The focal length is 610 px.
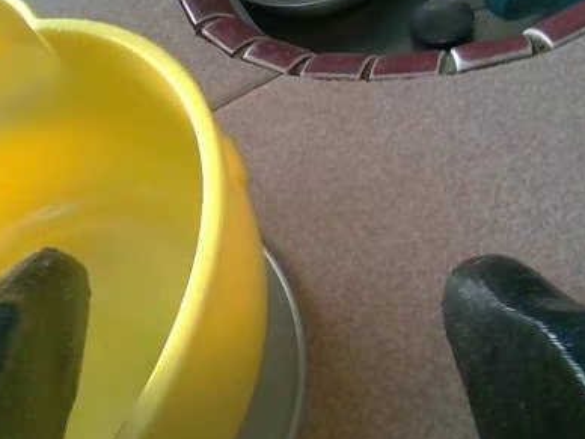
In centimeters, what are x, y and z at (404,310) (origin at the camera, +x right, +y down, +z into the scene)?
(2.3, 1.9, 12.9)

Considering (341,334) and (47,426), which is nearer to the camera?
(47,426)

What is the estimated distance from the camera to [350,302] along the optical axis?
13.4 cm

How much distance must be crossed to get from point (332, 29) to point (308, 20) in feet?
0.058

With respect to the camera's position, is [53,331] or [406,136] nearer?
[53,331]

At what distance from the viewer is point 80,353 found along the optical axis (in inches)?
3.74

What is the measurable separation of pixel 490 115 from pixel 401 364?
62 mm

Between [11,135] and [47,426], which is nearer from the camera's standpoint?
[47,426]

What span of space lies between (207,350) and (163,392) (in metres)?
0.011

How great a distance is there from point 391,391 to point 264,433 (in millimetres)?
27

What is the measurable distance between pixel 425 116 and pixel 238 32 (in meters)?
0.078

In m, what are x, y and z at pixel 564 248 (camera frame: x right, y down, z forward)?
(0.053, 0.006, 0.126)

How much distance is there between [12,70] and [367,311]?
0.096 meters

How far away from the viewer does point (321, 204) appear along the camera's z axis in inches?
5.83

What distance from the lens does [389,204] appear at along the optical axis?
14.3 cm

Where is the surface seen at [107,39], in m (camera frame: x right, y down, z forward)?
(-0.035, -0.034, 0.112)

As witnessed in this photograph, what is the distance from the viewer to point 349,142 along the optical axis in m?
0.155

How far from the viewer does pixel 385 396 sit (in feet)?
0.397

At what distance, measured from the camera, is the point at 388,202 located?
0.469 ft

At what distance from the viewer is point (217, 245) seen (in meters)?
0.083

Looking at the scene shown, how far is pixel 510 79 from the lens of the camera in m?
0.150
